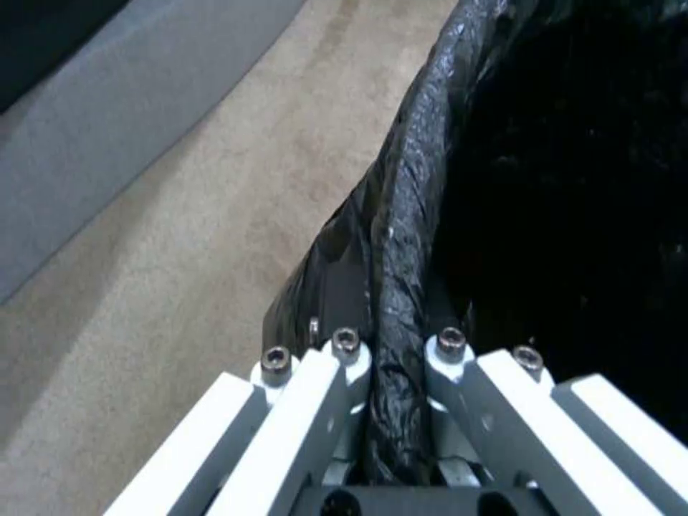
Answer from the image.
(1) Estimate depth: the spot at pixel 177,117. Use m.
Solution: 0.596 metres
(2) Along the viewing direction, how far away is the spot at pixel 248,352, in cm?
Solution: 46.8 centimetres
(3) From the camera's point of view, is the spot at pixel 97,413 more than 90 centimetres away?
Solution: No
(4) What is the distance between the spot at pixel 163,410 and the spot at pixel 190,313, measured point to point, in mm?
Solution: 101 millimetres
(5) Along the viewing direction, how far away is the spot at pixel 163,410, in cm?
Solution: 42.5 centimetres
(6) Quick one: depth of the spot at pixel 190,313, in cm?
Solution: 48.4 centimetres
